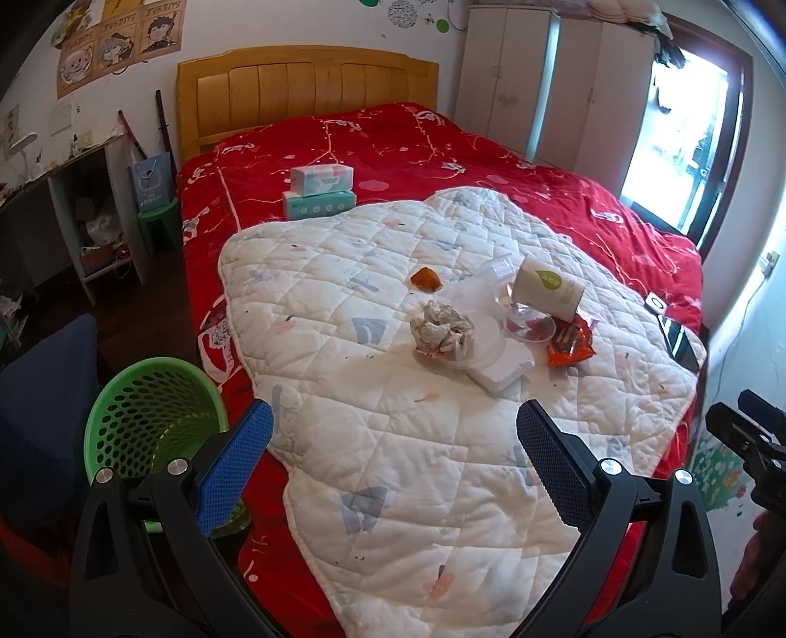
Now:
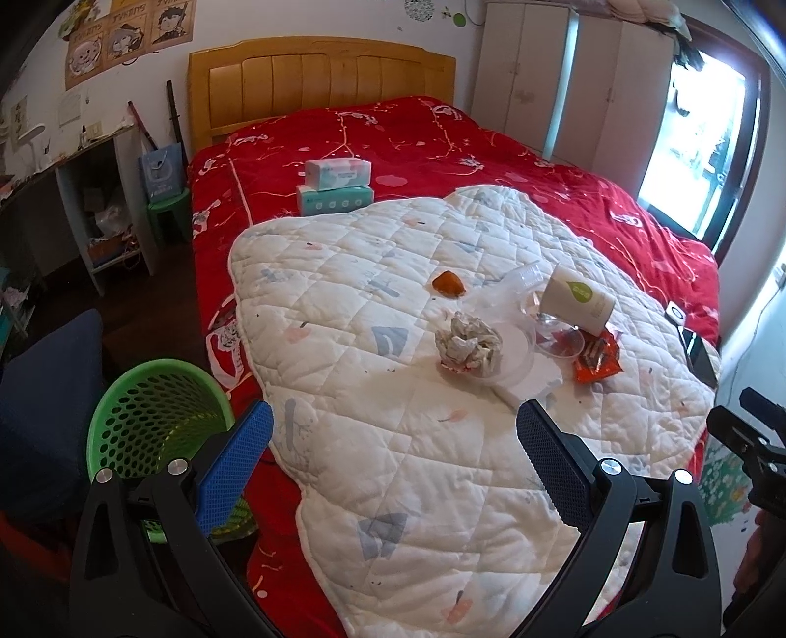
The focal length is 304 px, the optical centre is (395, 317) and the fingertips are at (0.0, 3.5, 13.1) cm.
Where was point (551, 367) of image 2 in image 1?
[523, 350]
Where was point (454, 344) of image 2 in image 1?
[427, 330]
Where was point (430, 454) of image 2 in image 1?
[407, 432]
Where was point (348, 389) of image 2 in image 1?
[329, 374]
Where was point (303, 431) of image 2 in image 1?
[289, 414]
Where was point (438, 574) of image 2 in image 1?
[419, 549]
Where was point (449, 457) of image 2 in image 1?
[425, 435]
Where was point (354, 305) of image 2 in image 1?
[336, 300]
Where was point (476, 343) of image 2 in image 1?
[448, 328]
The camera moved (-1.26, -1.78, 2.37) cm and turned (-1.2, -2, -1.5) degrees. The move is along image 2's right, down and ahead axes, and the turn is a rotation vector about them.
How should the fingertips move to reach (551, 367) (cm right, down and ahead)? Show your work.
Match in image 1: (523, 350)
Lens distortion: too large to triangulate
Estimated depth ~ 27.5 cm
Right of the camera ~ 15.8 cm
Down from the camera ~ 5.1 cm
Offset = (right, down, depth) - fingertips = (15.8, 5.1, 27.5) - (0.0, 3.5, 13.1) = (15.8, 1.6, 14.4) cm
Between the fingers? no
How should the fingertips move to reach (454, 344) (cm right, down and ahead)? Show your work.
Match in image 1: (427, 330)
Lens distortion: too large to triangulate
Estimated depth ~ 27.1 cm
Right of the camera ~ 5.4 cm
Down from the camera ~ 2.5 cm
Offset = (right, down, depth) - fingertips = (5.4, 2.5, 27.1) - (0.0, 3.5, 13.1) = (5.4, -1.0, 14.0) cm
Between the fingers? no
